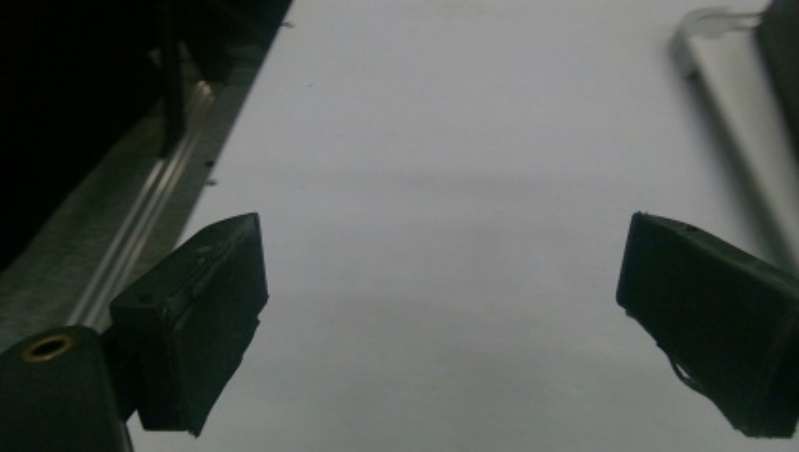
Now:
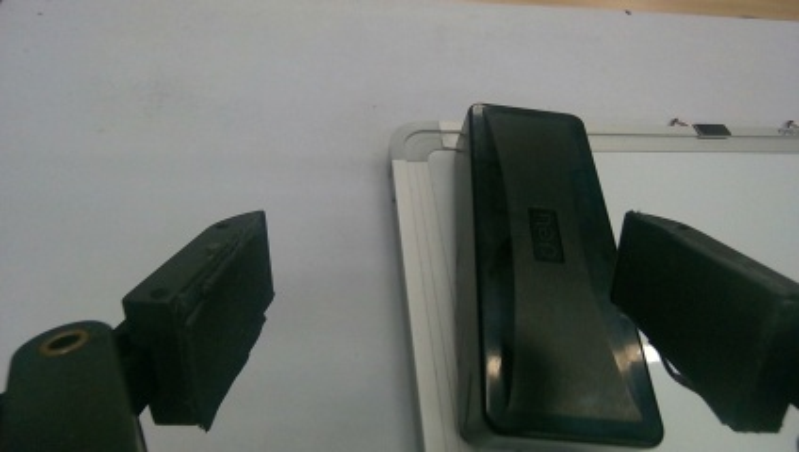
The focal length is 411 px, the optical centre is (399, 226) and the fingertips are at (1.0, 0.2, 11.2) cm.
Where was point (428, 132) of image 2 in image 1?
[719, 17]
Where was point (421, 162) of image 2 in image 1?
[715, 40]
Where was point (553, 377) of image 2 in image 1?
out of view
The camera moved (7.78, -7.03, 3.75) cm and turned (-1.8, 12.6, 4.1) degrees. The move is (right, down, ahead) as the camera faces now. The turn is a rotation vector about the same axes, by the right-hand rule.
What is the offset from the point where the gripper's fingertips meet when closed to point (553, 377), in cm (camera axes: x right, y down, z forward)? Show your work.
Same point in image 1: out of view, so can't triangulate
Estimated depth ≈ 11.8 cm
Right of the camera = (x − centre x) × depth ÷ focal length = (553 − 399) × 11.8 ÷ 411 = 4.4 cm
Down from the camera = (y − centre y) × depth ÷ focal length = (377 − 226) × 11.8 ÷ 411 = 4.3 cm
Offset = (right, down, depth) − fingertips = (4.4, 4.3, 11.8) − (1.0, 0.2, 11.2) = (3.4, 4.1, 0.6) cm
Would closing now pinch that exact spot? no
